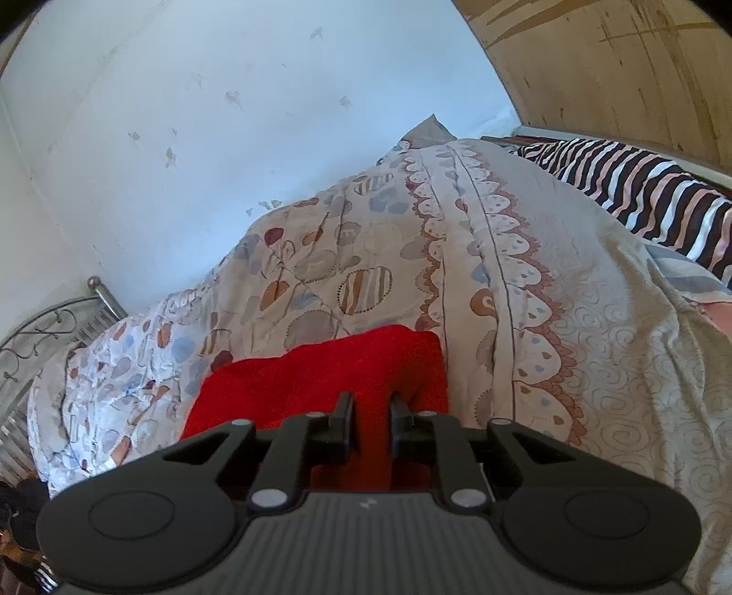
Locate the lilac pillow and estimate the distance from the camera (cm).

lilac pillow not visible

Please tell me the depth of the point at (131, 260) as seen from the camera.

153.9 centimetres

Depth to the zebra-striped pillow, please.

29.4 centimetres

